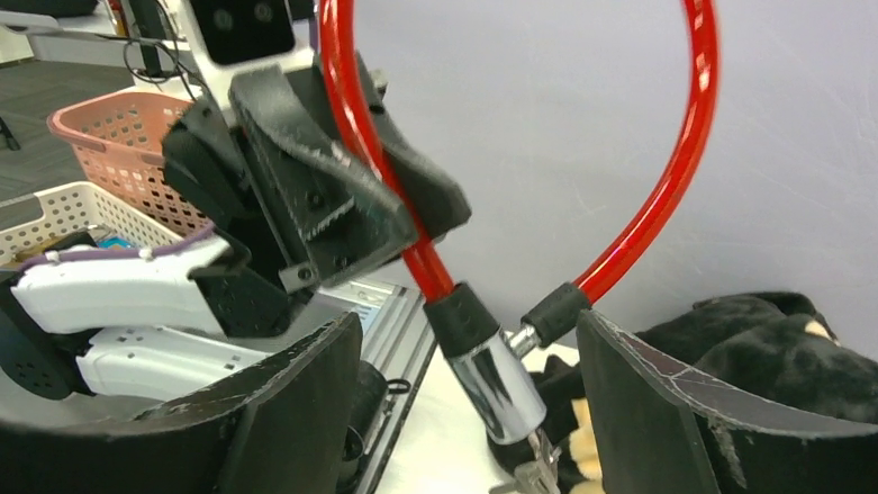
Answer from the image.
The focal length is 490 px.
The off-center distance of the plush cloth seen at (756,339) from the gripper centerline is two hundred sixty-three millimetres right.
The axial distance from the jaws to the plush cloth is one hundred forty-eight millimetres.
